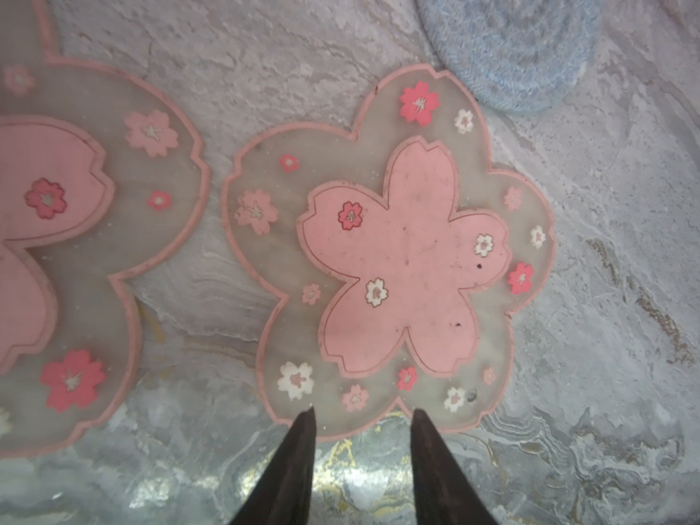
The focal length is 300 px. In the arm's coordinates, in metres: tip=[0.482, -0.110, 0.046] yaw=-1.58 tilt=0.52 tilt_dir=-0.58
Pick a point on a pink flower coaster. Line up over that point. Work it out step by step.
Pink flower coaster: pixel (397, 241)
Spot straight below the gripper: (338, 385)
Gap right in the picture ≈ 0.026 m
Gap up in the picture ≈ 0.057 m
Picture right, in the arm's axes = (cos(yaw), sin(yaw)) = (cos(-1.58), sin(-1.58)) = (-0.009, -1.000)
Picture up, in the arm's axes = (-sin(yaw), cos(yaw)) = (1.000, -0.009)
Move = gap right · picture right + gap up · picture up = 0.026 · (-0.009, -1.000) + 0.057 · (1.000, -0.009) = (0.057, -0.027) m
New position = tip + move = (0.482, -0.110) + (0.057, -0.027) = (0.539, -0.137) m
Distance to move = √(0.057² + (-0.027)²) = 0.063 m
Already lined up (within 0.02 m)? 0.063 ≥ 0.02, so no
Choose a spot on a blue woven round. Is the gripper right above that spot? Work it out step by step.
Blue woven round: pixel (516, 48)
Spot straight below the gripper: (338, 385)
Gap right in the picture ≈ 0.082 m
Gap up in the picture ≈ 0.140 m
Picture right, in the arm's axes = (cos(yaw), sin(yaw)) = (cos(-1.58), sin(-1.58)) = (-0.009, -1.000)
Picture up, in the arm's axes = (-sin(yaw), cos(yaw)) = (1.000, -0.009)
Move = gap right · picture right + gap up · picture up = 0.082 · (-0.009, -1.000) + 0.140 · (1.000, -0.009) = (0.139, -0.083) m
New position = tip + move = (0.482, -0.110) + (0.139, -0.083) = (0.621, -0.193) m
Distance to move = √(0.139² + (-0.083)²) = 0.162 m
Lined up (within 0.02 m)? 0.162 ≥ 0.02, so no
